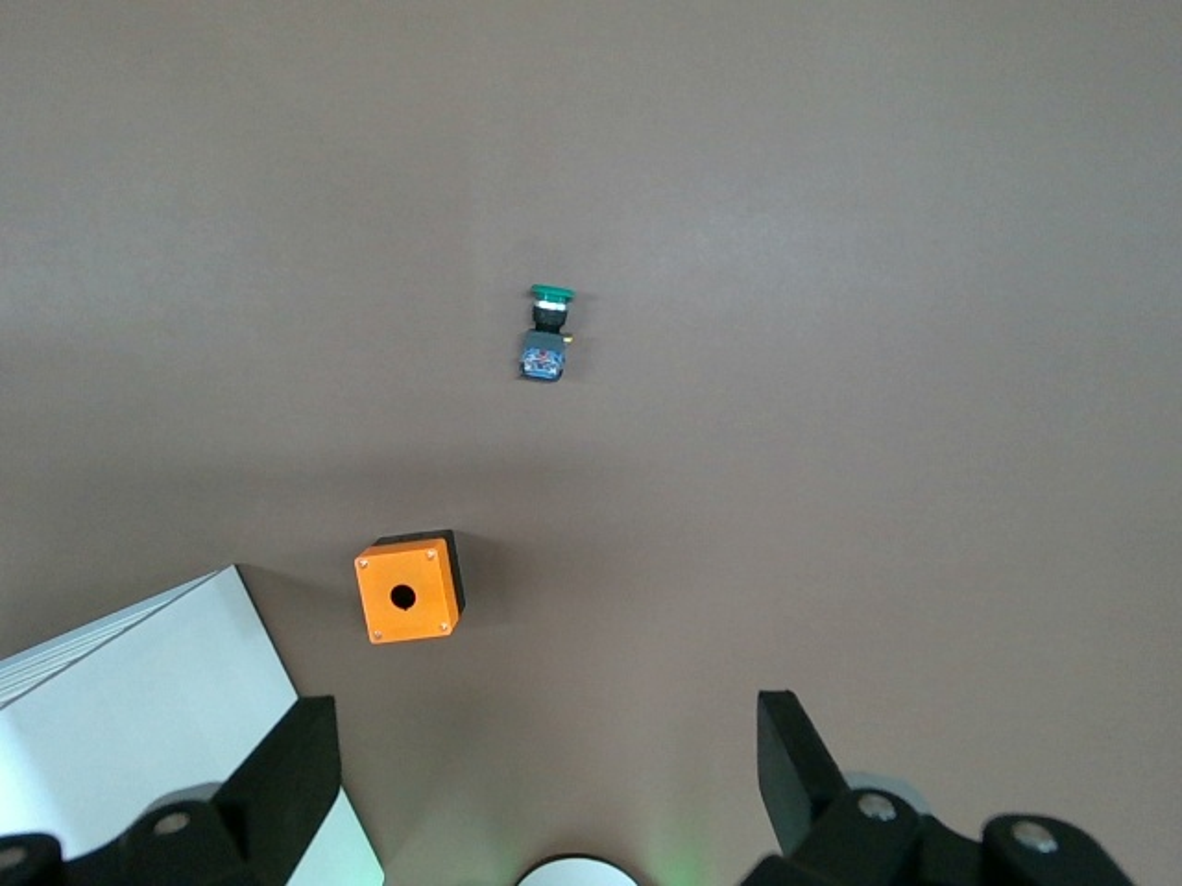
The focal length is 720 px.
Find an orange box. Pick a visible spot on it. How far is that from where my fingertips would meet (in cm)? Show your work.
Where the fingertips would meet: at (548, 706), depth ≈ 16.4 cm
Orange box: at (409, 573), depth ≈ 60.2 cm
Forward = object depth - fingertip depth = 60.2 - 16.4 = 43.8 cm
Right of the fingertips ≈ -14.6 cm
Down from the fingertips ≈ 4.8 cm
Total distance = √(forward² + right² + down²) = √(43.8² + (-14.6)² + 4.8²) = 46.4 cm
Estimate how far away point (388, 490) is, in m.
0.656
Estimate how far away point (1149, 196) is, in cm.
59.8
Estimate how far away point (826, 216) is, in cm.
60.8
